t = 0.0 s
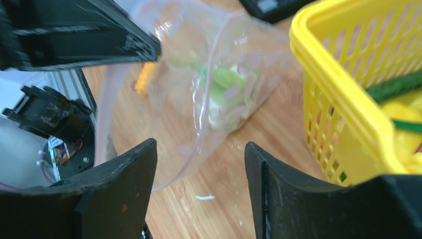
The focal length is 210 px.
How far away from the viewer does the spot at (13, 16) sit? Around 118 millimeters.
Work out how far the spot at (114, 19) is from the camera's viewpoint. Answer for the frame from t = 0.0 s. 131 millimeters or so.
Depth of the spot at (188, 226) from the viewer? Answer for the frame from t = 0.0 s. Its depth is about 354 millimeters.
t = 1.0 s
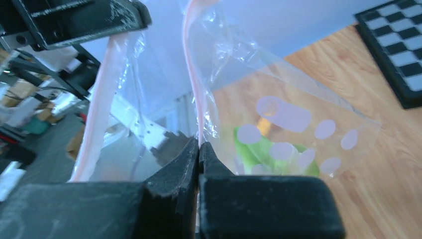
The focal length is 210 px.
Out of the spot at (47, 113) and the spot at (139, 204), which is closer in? That would be the spot at (139, 204).
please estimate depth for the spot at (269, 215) 31 millimeters from the camera.
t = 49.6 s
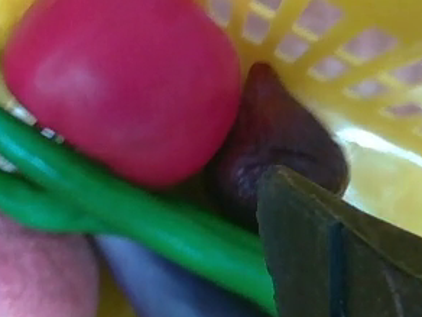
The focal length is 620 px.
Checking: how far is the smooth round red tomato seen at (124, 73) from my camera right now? I'd estimate 189 millimeters.
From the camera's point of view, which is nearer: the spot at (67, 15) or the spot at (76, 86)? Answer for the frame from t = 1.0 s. Closer: the spot at (67, 15)
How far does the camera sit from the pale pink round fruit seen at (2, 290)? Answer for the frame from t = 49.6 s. 204 millimeters, roughly.
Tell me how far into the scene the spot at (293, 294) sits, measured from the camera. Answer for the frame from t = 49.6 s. Estimated at 125 millimeters.
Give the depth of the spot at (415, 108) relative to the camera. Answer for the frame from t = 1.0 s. 420 millimeters from the camera.
